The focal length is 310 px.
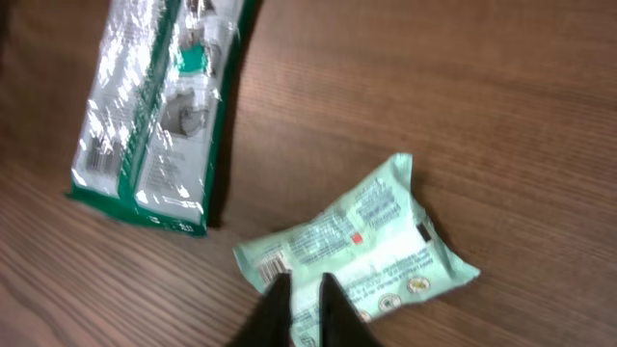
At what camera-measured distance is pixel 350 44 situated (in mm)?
212

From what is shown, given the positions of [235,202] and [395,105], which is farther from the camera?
[235,202]

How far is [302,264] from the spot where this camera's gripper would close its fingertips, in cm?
9.3

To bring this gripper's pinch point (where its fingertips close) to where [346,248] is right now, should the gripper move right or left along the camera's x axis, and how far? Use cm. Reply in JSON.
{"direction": "right", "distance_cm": 2.4}

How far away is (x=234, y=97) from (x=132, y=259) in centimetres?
16.2

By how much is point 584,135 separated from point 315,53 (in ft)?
0.547

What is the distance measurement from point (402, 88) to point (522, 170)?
0.278ft

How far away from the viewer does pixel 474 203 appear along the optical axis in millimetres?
185

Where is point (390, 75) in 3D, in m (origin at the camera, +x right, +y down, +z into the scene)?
(0.056, -0.063, 0.203)

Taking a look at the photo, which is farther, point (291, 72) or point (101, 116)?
point (101, 116)

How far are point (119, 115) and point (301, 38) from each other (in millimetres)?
161

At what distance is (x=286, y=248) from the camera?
7.40 inches

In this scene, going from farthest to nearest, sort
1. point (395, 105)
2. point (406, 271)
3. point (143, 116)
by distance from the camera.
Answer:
point (143, 116)
point (395, 105)
point (406, 271)

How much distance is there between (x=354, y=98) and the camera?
0.688 ft

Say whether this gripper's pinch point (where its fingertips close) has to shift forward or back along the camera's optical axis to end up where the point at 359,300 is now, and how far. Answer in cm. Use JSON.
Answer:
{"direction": "forward", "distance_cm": 8.1}

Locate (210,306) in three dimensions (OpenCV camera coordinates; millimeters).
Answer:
(-72, 102, 237)

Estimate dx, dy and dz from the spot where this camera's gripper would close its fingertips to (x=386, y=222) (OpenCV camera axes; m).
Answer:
(0.045, -0.008, 0.078)

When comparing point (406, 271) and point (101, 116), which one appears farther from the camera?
point (101, 116)

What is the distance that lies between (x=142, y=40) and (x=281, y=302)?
10.21 inches

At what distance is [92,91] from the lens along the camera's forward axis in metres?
0.262

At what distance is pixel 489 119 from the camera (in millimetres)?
184

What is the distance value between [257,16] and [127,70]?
0.117 metres

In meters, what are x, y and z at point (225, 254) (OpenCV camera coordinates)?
(-0.060, 0.062, 0.235)

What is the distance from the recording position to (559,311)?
17.0cm

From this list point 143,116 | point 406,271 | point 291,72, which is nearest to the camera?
point 406,271

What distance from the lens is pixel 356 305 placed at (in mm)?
176

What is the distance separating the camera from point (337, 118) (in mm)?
213
